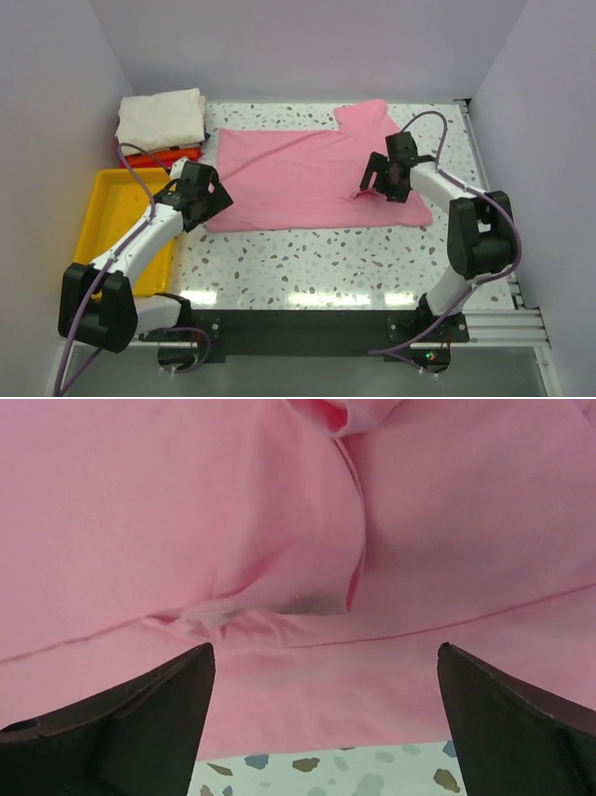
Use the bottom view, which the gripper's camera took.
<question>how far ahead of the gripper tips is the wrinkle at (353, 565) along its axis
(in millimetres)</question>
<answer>47 millimetres</answer>
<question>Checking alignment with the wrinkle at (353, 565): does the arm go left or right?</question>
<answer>right</answer>
